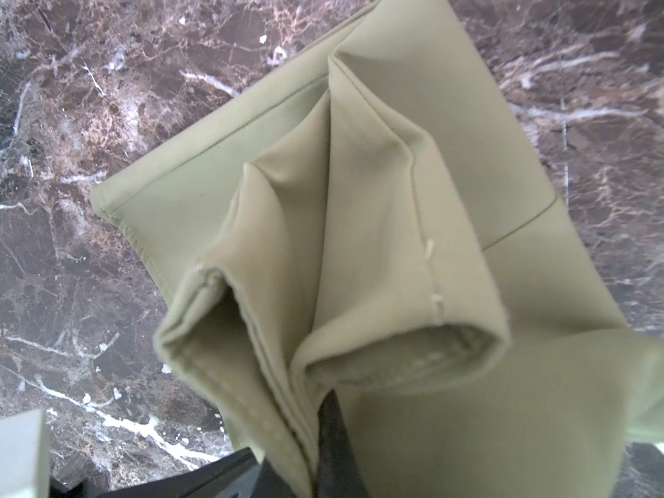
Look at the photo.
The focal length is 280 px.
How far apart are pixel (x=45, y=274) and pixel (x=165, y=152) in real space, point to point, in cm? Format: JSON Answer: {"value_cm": 16.3}
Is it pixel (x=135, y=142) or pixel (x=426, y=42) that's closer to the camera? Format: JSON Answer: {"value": "pixel (x=426, y=42)"}
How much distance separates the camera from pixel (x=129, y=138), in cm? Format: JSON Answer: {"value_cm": 18.0}
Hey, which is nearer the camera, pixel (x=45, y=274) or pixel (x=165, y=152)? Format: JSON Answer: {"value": "pixel (x=165, y=152)"}
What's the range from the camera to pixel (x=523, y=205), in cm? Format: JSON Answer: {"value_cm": 14.2}
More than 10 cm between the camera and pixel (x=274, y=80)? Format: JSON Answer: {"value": true}
